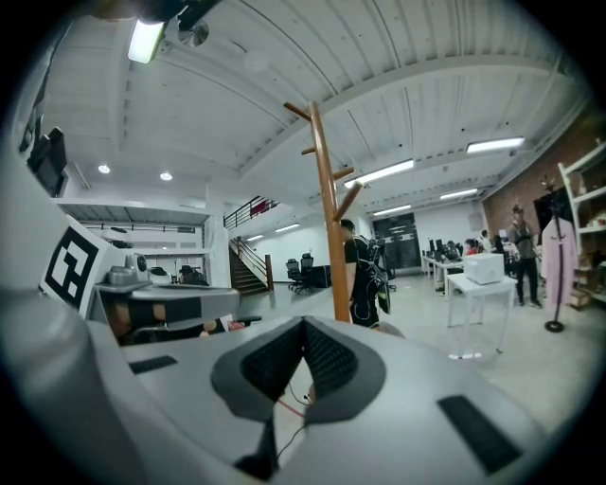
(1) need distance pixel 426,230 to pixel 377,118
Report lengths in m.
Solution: 4.328m
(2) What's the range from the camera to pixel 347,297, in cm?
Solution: 27.2cm
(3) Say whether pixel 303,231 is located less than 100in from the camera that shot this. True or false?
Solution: false
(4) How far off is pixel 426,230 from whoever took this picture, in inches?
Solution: 157.6in
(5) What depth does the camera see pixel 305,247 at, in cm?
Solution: 489.0cm
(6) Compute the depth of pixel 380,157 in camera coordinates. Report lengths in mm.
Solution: 2149mm
